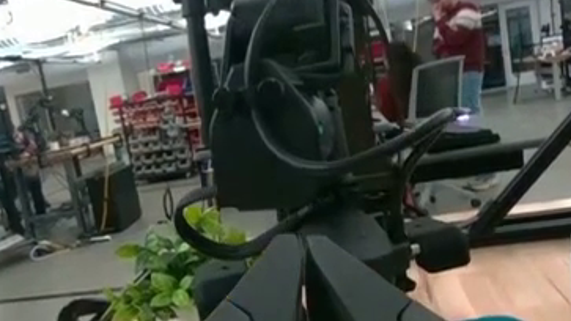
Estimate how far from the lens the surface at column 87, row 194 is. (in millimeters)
Depth: 3495 mm.
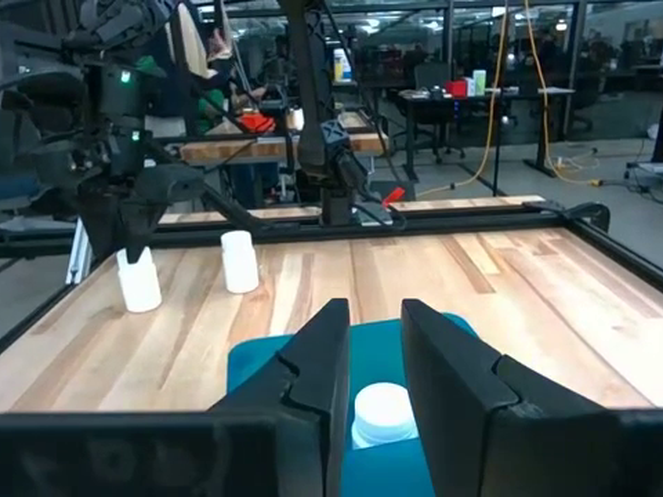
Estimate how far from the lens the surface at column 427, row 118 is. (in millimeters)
Depth: 3808 mm.
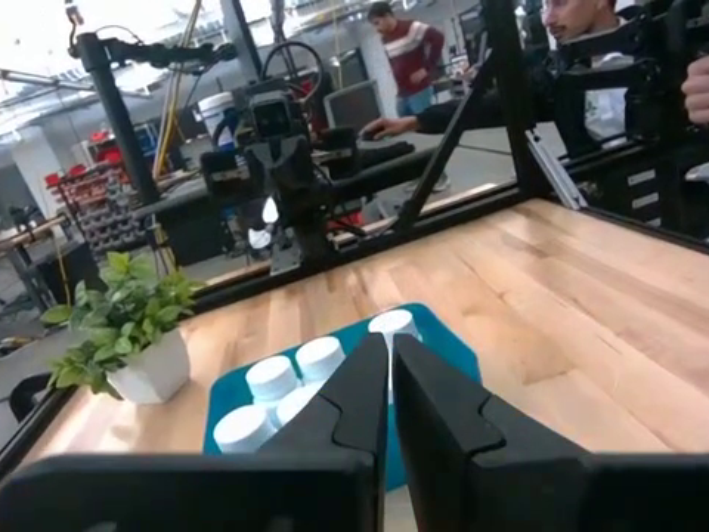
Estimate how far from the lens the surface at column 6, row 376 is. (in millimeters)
Depth: 2730 mm.
